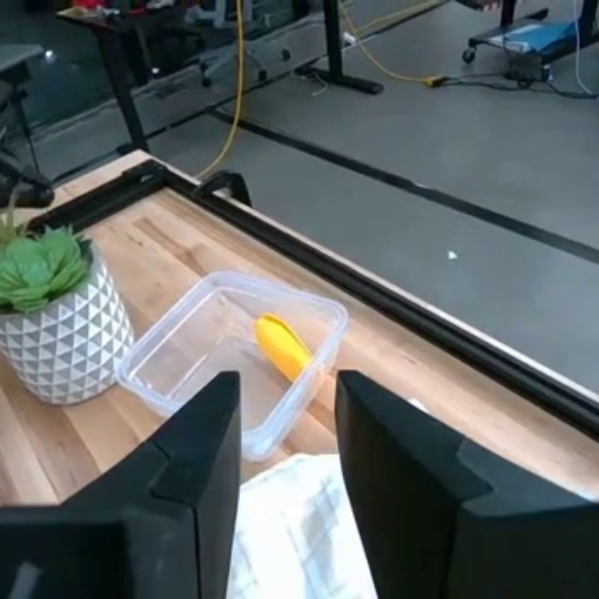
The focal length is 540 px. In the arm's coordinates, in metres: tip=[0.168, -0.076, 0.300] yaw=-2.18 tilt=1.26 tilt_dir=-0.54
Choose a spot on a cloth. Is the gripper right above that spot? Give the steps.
Cloth: at (297, 546)
Where the gripper would land: below the picture
Error right in the picture ≈ -0.032 m
Error up in the picture ≈ 0.113 m
Picture right, in the arm's axes = (cos(yaw), sin(yaw)) = (cos(-2.18), sin(-2.18)) = (-0.572, -0.820)
Picture up, in the arm's axes = (-sin(yaw), cos(yaw)) = (0.820, -0.572)
Move = error right * picture right + error up * picture up = -0.032 * (-0.572, -0.820) + 0.113 * (0.820, -0.572) = (0.111, -0.038) m
Target = tip + move = (0.168, -0.076) + (0.111, -0.038) = (0.279, -0.114) m
Distance to move = sqrt(0.111^2 + (-0.038)^2) = 0.117 m
Lined up (within 0.02 m)? 0.117 >= 0.02, so no
